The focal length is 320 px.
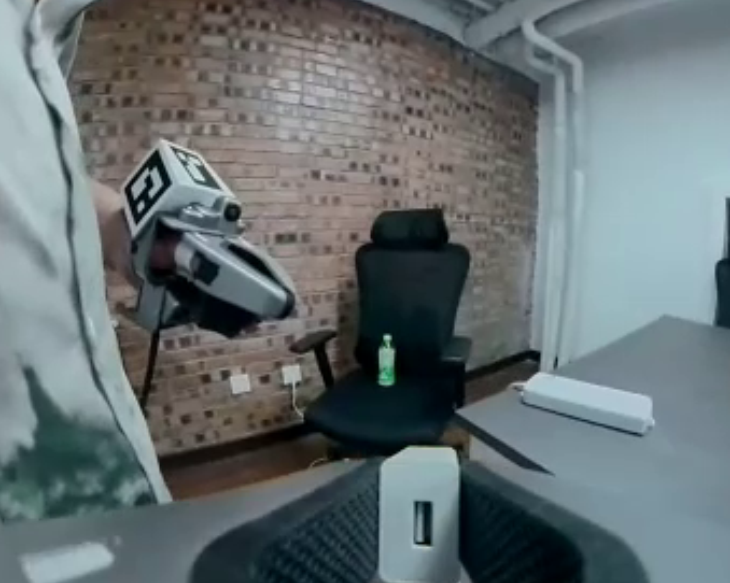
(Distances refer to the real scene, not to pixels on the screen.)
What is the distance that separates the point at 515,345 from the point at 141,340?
2.354 metres

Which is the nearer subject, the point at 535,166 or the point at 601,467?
the point at 601,467

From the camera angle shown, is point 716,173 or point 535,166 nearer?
point 716,173

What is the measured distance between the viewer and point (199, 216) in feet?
0.886

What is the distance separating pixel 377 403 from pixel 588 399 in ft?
2.589

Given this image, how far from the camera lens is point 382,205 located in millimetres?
1669

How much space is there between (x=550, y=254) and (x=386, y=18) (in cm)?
174.8

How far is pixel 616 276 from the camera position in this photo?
5.511 ft

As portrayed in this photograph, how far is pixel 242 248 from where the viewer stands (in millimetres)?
299

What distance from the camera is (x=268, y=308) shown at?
0.248m

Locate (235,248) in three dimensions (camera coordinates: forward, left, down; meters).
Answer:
(0.295, 0.118, -0.039)

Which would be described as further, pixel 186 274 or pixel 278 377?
pixel 278 377

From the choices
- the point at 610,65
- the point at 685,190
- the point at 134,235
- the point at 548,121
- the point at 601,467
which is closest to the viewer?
the point at 134,235

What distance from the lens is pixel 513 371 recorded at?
7.301 feet

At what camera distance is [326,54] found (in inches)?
55.64

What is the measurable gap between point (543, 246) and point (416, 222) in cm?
142.9

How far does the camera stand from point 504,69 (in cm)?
191.6

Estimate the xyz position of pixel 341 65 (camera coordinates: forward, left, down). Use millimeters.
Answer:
(1453, 148, -1111)

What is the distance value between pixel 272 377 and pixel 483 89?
213.0 cm

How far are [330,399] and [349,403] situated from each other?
8.2cm

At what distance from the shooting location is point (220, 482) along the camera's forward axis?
1301mm

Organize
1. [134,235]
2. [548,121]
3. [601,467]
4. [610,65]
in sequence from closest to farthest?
1. [134,235]
2. [601,467]
3. [610,65]
4. [548,121]

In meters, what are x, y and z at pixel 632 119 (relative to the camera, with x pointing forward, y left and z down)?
(1.472, -1.592, -1.103)
